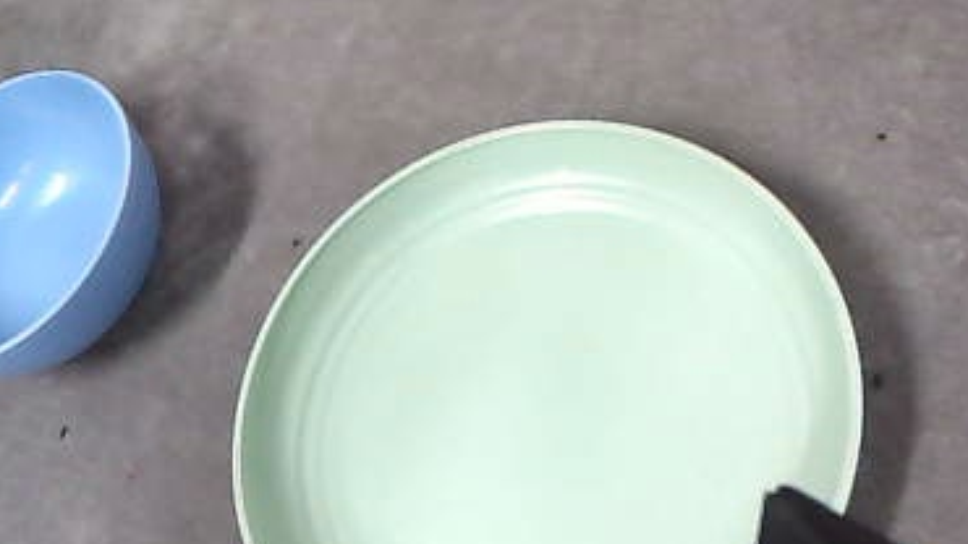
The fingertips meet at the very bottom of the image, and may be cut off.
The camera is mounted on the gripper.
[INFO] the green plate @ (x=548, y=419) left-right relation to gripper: Right.
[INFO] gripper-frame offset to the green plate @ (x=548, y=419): Right: 6.8 cm / down: 11.6 cm / forward: 22.6 cm.
